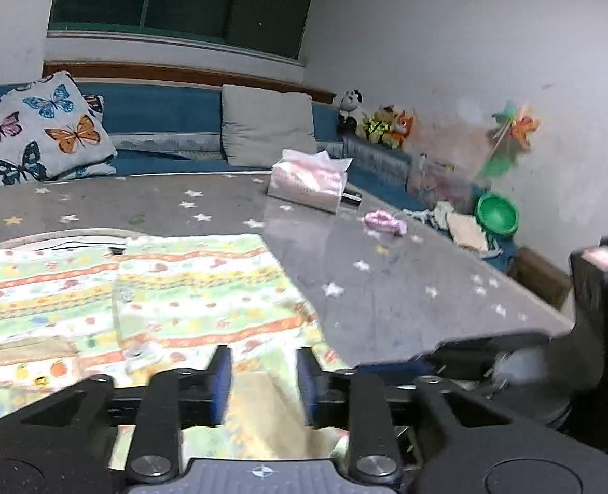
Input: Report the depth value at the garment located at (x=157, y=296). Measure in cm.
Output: 33.6cm
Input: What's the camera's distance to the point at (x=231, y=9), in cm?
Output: 252.9cm
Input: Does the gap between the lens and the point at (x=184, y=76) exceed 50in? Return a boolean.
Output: true
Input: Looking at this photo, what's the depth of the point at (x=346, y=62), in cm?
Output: 269.0cm
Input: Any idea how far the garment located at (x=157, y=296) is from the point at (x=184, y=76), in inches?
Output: 84.5in
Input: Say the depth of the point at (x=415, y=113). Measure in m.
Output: 2.311m
